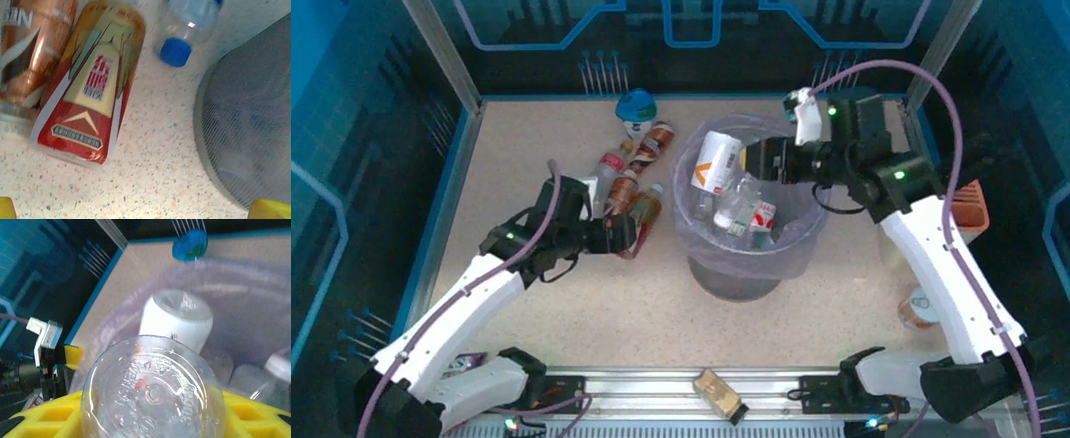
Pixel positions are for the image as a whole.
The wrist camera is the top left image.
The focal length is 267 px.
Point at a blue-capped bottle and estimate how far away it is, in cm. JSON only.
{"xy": [195, 9], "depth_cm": 27.6}
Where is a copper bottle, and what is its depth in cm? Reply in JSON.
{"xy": [39, 27], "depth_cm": 21.1}
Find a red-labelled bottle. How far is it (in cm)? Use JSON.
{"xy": [92, 92], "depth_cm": 20.5}
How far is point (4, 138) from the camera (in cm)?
23.7
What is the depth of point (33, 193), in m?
0.237
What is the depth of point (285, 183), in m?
0.207
